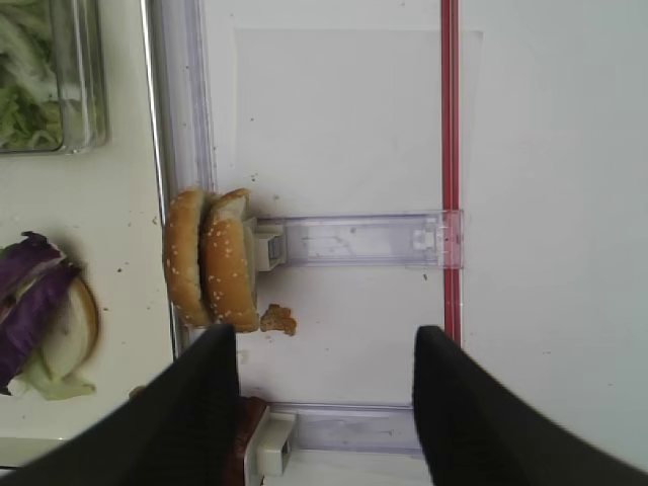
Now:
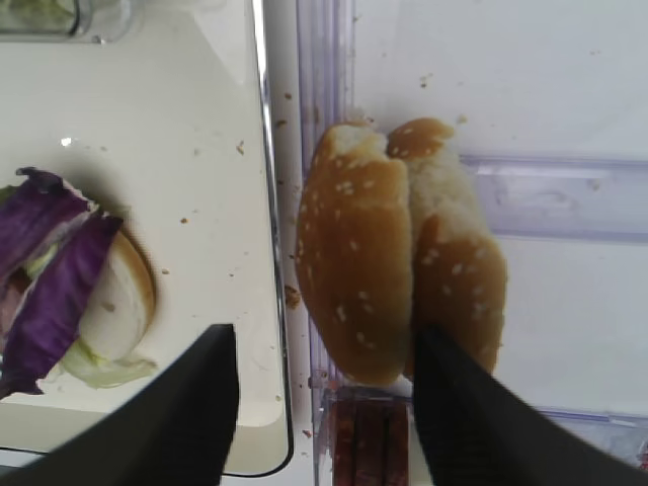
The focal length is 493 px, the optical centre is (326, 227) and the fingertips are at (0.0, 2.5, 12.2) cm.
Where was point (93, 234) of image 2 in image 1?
[61, 273]
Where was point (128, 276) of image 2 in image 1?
[79, 306]
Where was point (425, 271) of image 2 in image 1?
[208, 239]
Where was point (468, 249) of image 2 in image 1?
[223, 224]
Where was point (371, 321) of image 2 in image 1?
[176, 258]
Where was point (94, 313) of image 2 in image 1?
[54, 335]
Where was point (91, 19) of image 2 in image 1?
[70, 141]
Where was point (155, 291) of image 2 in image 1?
[98, 323]
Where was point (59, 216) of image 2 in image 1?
[41, 258]
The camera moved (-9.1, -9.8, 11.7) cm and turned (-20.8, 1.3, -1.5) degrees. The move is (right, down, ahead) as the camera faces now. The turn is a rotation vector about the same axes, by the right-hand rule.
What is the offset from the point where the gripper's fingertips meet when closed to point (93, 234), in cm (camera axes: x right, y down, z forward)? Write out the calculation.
Same point in image 1: (61, 273)
Lens distortion: small
Without the rotation = (61, 273) rotated by (20.8, -1.3, 1.5) degrees = (38, 82)
Disparity in y = 82 − 234 = -152 px
Pixels from centre = 82 − 227 = -145 px
Depth = (focal length × move down − pixels from centre × move ahead) / disparity = (493 × (-9.8) − (-145) × 11.7) / (-152) = (-4831.4 − (-1696.5)) / (-152) = -3134.9 / (-152) = 20.6 cm
Right of the camera = (x − centre x) × depth / focal length = (93 − 326) × 20.6 / 493 = -9.7 cm
Down from the camera = (y − centre y) × depth / focal length = (234 − 227) × 20.6 / 493 = 0.3 cm
Offset = (right, down, depth) − fingertips = (-9.7, 0.3, 20.6) − (0.0, 2.5, 12.2) = (-9.7, -2.2, 8.4) cm
Between the fingers? no
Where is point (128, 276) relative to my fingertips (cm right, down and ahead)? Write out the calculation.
Same point in image 1: (79, 306)
Lens distortion: small
Without the rotation = (79, 306) rotated by (20.8, -1.3, 1.5) degrees = (62, 118)
Disparity in y = 118 − 276 = -158 px
Pixels from centre = 118 − 227 = -109 px
Depth = (focal length × move down − pixels from centre × move ahead) / disparity = (493 × (-9.8) − (-109) × 11.7) / (-158) = (-4831.4 − (-1275.3)) / (-158) = -3556.1 / (-158) = 22.5 cm
Right of the camera = (x − centre x) × depth / focal length = (128 − 326) × 22.5 / 493 = -9.0 cm
Down from the camera = (y − centre y) × depth / focal length = (276 − 227) × 22.5 / 493 = 2.2 cm
Offset = (right, down, depth) − fingertips = (-9.0, 2.2, 22.5) − (0.0, 2.5, 12.2) = (-9.0, -0.3, 10.3) cm
Between the fingers? no
